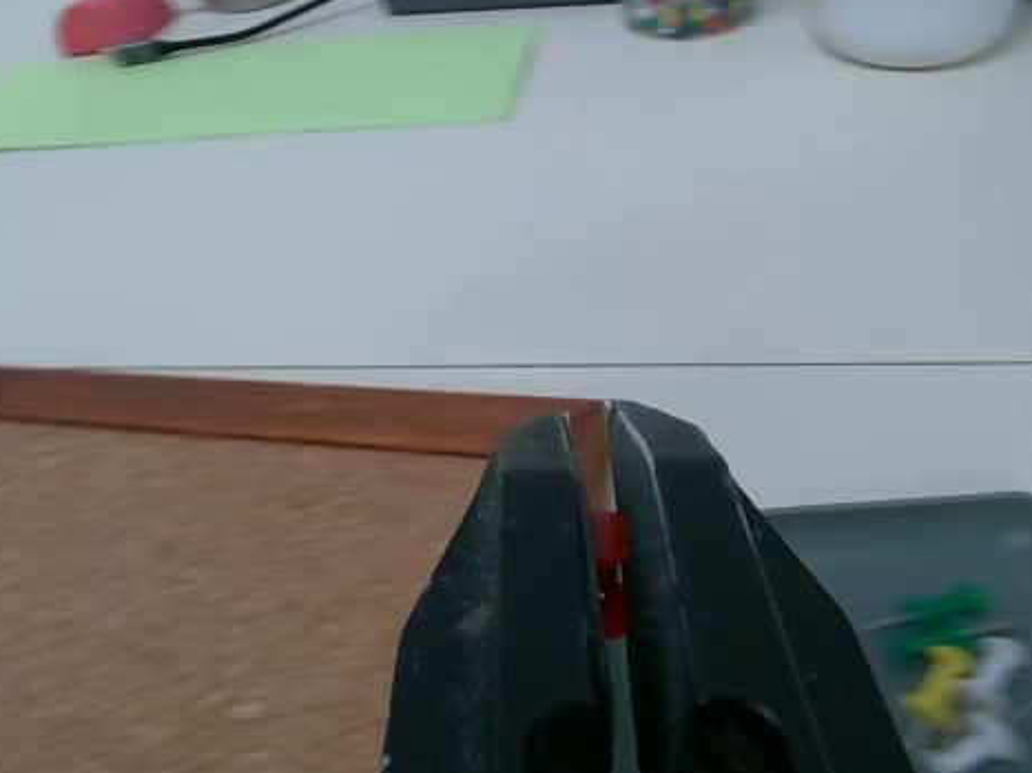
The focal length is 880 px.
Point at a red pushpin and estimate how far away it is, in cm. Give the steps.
Pixel: (125, 12)
Edges: (56, 27), (165, 0)
Apparent span = √((165 - 56)² + (27 - 0)²) = 112 px
Physical span ≈ 6.1 cm
Depth = focal length · physical span / apparent span = 880 · 6.1 / 112 = 47.9 cm
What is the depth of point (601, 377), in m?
0.23
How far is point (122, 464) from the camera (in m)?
0.21
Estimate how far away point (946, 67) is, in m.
0.34
